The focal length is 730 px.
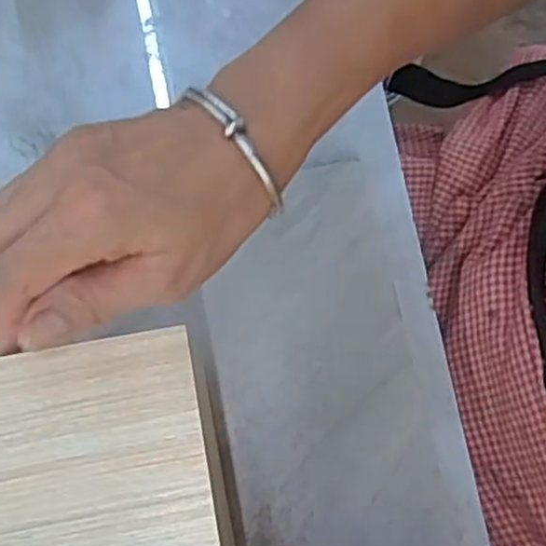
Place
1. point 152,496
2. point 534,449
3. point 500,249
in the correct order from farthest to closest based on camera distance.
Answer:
1. point 500,249
2. point 534,449
3. point 152,496

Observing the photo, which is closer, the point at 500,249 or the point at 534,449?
the point at 534,449

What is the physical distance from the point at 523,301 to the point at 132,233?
20.3 centimetres

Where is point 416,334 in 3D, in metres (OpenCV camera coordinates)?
(0.072, 0.031, 0.367)

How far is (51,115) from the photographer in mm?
409

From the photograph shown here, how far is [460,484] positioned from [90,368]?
0.188 m

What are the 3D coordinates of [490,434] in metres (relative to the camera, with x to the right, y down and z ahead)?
(0.110, 0.083, 0.367)

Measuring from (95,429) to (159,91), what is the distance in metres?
0.210

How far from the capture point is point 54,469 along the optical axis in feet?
0.875

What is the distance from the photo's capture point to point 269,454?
34.7 centimetres

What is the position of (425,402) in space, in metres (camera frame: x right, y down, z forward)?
(0.075, 0.064, 0.357)

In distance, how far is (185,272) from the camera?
25.4cm

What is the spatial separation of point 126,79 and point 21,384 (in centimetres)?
20.3

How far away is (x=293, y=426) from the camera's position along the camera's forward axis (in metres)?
0.351

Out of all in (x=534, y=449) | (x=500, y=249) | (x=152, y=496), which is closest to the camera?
(x=152, y=496)

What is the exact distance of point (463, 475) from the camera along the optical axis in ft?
1.153

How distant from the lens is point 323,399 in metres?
0.354

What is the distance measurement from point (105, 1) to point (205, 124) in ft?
0.683

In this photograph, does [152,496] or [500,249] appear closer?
[152,496]

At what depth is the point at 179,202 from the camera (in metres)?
0.246

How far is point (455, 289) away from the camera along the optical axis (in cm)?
39.4

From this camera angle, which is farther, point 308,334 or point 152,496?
point 308,334
